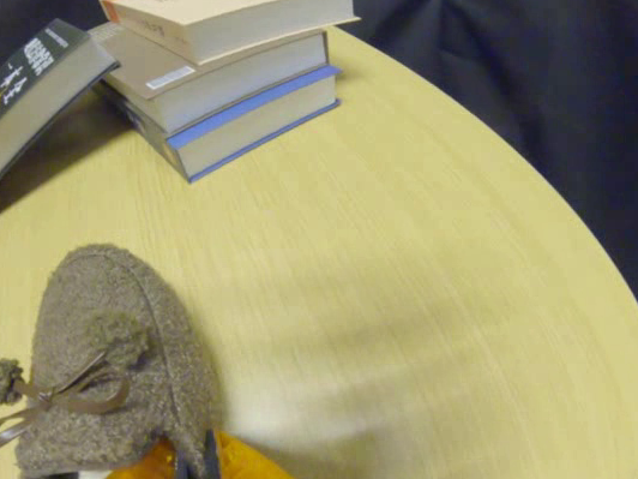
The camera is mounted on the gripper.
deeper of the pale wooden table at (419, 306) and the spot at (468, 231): the spot at (468, 231)
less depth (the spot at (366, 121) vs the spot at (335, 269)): the spot at (335, 269)
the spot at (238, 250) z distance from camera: 0.244 m
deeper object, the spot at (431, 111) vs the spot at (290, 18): the spot at (431, 111)
